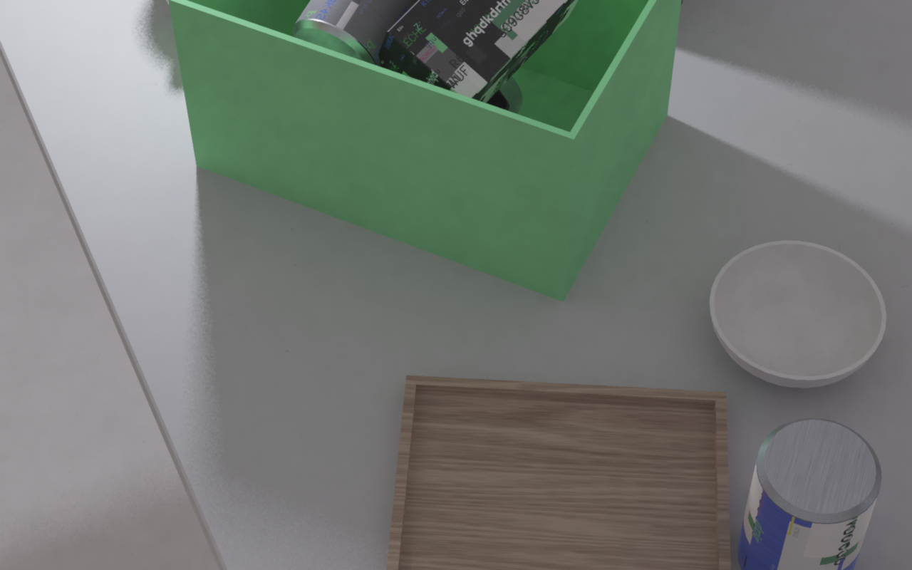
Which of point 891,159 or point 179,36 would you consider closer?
point 179,36

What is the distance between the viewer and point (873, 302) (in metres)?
1.299

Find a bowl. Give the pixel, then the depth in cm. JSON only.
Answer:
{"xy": [796, 313], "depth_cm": 132.8}

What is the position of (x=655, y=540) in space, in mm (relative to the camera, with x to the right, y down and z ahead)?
(128, 164, 1217)

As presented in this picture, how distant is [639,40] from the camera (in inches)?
50.36

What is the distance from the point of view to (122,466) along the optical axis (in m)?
2.205

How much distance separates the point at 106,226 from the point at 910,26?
0.651 m

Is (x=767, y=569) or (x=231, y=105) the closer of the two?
(x=767, y=569)

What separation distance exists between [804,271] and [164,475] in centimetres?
106.9

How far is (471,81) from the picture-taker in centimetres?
124.9

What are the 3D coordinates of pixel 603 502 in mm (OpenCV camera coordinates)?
(96, 142, 1235)

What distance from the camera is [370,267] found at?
1.360m

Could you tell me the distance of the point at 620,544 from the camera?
1.215 metres

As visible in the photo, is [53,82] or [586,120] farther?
[53,82]

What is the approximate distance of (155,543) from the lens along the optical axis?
2.141 m

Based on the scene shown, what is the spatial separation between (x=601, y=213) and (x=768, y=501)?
308mm

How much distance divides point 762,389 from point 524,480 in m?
0.181

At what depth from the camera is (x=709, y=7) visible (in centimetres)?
152.4
